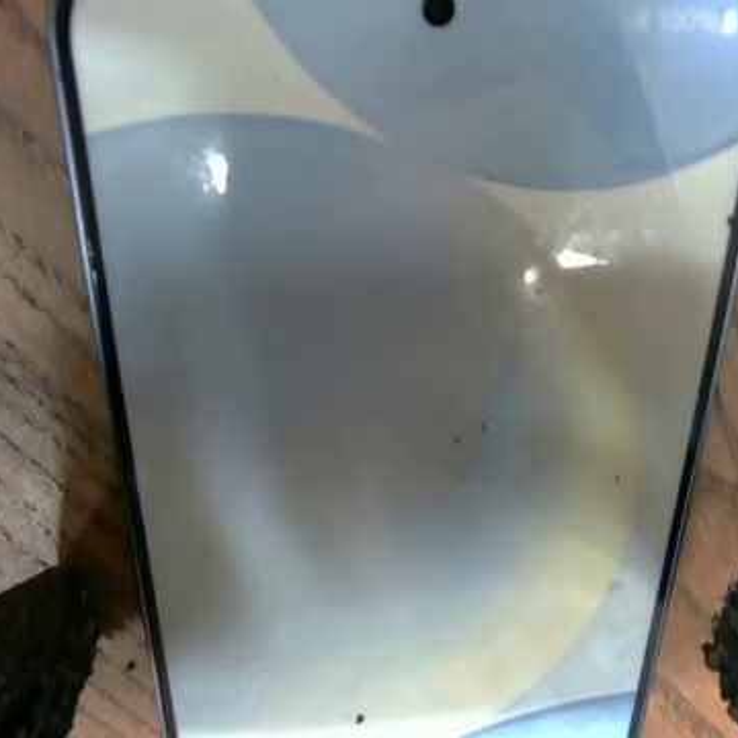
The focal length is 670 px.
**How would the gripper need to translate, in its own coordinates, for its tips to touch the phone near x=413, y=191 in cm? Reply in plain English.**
Roughly 0.0 cm to the right, 5.8 cm up and 0.2 cm forward.

